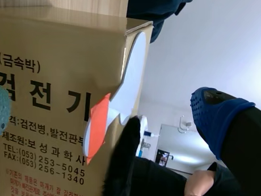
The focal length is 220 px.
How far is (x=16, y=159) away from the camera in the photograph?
178 millimetres

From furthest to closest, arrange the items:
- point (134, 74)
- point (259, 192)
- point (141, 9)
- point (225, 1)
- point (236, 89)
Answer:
point (236, 89), point (225, 1), point (141, 9), point (134, 74), point (259, 192)

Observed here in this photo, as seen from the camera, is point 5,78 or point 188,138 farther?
point 188,138

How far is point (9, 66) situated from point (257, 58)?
1579 mm

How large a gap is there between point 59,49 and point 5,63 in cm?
4.5

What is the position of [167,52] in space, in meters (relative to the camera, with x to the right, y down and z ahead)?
(0.270, -0.338, 1.649)

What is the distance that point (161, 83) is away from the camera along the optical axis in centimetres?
211.7

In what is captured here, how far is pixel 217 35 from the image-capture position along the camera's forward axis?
53.29 inches

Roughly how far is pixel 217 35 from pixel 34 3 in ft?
4.42

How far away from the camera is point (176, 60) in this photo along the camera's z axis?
67.63 inches

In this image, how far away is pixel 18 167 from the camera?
182mm

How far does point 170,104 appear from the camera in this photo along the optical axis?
8.233 ft

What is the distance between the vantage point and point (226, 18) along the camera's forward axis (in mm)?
1211

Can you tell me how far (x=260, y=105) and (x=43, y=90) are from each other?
215.3cm

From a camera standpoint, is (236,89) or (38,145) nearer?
(38,145)

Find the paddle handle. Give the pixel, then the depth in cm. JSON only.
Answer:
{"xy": [96, 127], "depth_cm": 10.4}

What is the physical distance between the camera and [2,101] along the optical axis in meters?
0.10

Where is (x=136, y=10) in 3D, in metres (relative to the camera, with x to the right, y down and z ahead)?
(0.017, -0.230, 0.574)
